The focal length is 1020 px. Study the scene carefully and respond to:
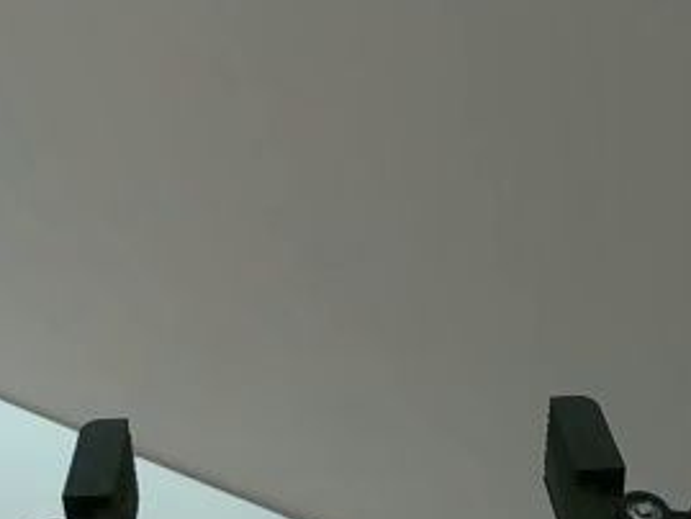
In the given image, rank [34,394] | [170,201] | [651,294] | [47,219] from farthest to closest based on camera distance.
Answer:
[34,394] → [47,219] → [170,201] → [651,294]

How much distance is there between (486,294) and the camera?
14.88 inches

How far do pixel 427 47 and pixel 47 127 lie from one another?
0.206 m

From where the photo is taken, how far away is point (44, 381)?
21.64 inches

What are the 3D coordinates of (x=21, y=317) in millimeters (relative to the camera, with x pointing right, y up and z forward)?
(-171, -30, 537)

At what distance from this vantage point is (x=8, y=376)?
0.566 meters

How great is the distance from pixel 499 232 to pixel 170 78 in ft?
0.496

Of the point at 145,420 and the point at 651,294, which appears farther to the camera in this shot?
the point at 145,420

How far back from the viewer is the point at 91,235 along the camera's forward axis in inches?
18.93

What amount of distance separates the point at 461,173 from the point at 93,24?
17.6 centimetres

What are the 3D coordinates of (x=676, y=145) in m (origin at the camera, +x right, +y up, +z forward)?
(0.103, 0.036, 0.316)

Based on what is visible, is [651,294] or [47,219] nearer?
[651,294]

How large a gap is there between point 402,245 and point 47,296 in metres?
0.218

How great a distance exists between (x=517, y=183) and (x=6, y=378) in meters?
0.342

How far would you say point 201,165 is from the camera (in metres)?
0.424

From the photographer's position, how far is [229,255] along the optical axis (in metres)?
0.439

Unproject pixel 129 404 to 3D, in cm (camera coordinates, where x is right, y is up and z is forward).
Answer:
(-10.9, -7.2, 52.0)

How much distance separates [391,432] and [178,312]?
11.3 cm

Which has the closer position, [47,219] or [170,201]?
[170,201]

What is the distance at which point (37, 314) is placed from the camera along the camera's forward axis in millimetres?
530

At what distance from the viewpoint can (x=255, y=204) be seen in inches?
16.46

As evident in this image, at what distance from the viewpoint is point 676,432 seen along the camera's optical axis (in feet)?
1.186

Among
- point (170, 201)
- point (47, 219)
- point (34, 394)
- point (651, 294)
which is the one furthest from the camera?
point (34, 394)
